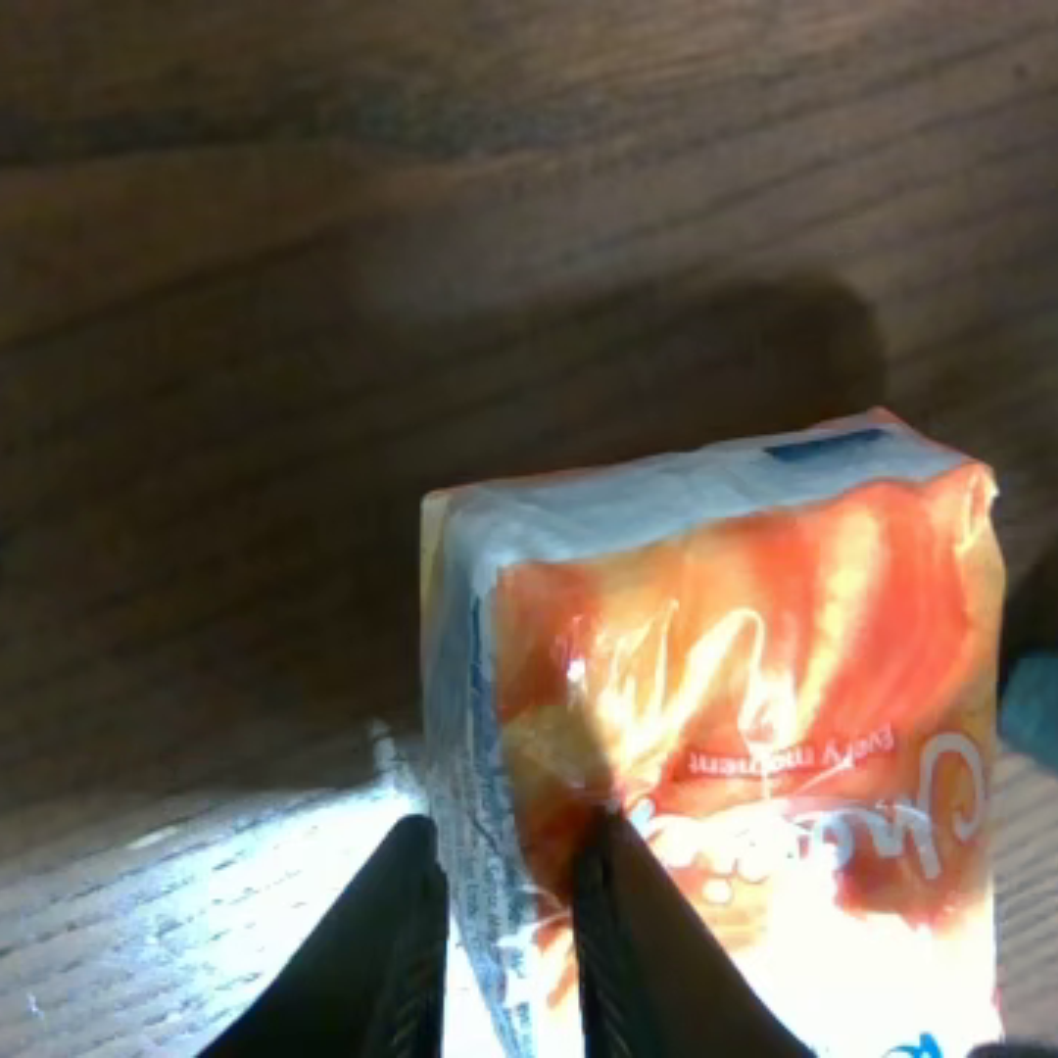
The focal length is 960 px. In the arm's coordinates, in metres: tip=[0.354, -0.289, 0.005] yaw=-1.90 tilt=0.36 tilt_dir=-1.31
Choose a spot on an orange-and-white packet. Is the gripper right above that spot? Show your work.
Orange-and-white packet: pixel (709, 648)
Where the gripper would land: (488, 867)
Gap right in the picture ≈ 0.017 m
Gap up in the picture ≈ 0.026 m
Picture right, in the arm's axes = (cos(yaw), sin(yaw)) = (cos(-1.90), sin(-1.90)) = (-0.323, -0.946)
Picture up, in the arm's axes = (-sin(yaw), cos(yaw)) = (0.946, -0.323)
Move = gap right · picture right + gap up · picture up = 0.017 · (-0.323, -0.946) + 0.026 · (0.946, -0.323) = (0.019, -0.024) m
New position = tip + move = (0.354, -0.289) + (0.019, -0.024) = (0.373, -0.313) m
Length of the move = √(0.019² + (-0.024)²) = 0.031 m
Lined up (within 0.02 m)? 0.031 ≥ 0.02, so no
